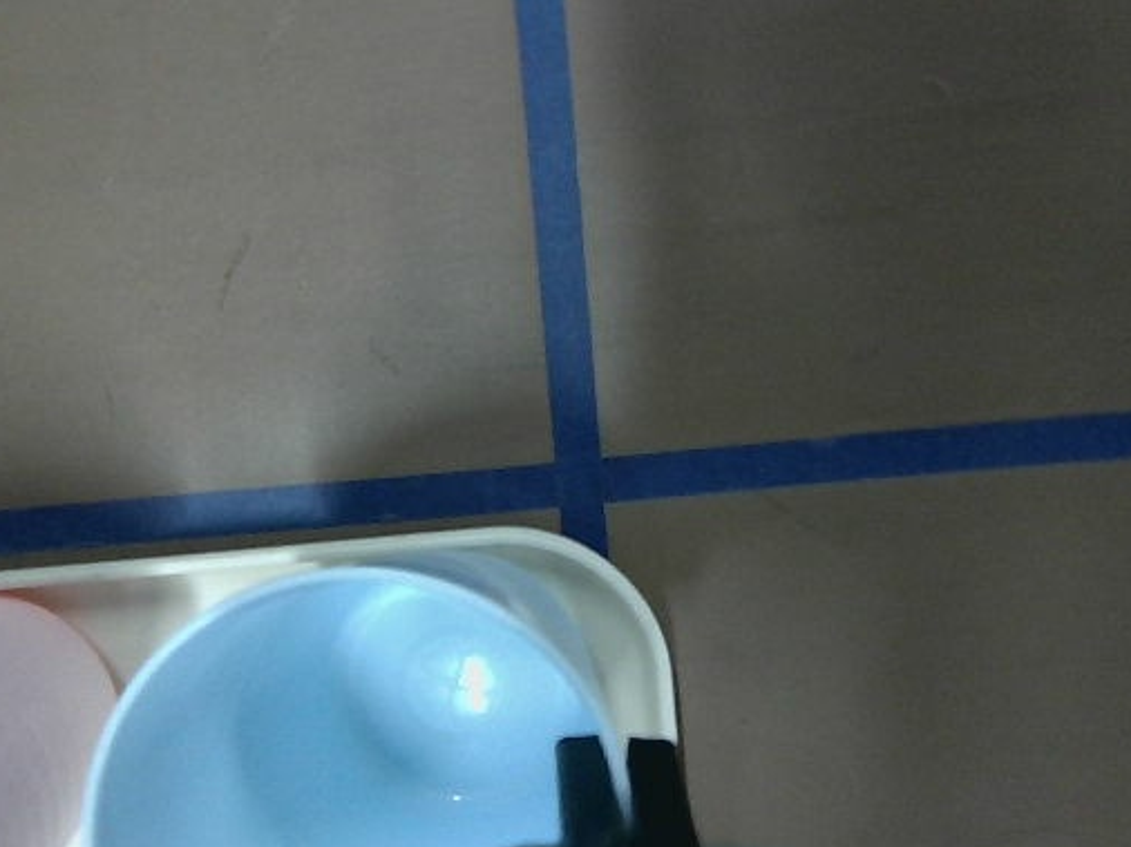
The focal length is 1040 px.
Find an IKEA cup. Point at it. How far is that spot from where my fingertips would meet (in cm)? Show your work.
Where the fingertips would meet: at (631, 800), depth ≈ 16.0 cm
IKEA cup: at (349, 731), depth ≈ 21.4 cm
Forward = object depth − fingertip depth = 21.4 − 16.0 = 5.4 cm
Right of the fingertips ≈ -5.4 cm
Down from the fingertips ≈ 0.5 cm
Total distance = √(forward² + right² + down²) = √(5.4² + (-5.4)² + 0.5²) = 7.7 cm
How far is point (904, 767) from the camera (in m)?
0.231
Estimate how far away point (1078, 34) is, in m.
0.207
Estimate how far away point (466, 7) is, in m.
0.208
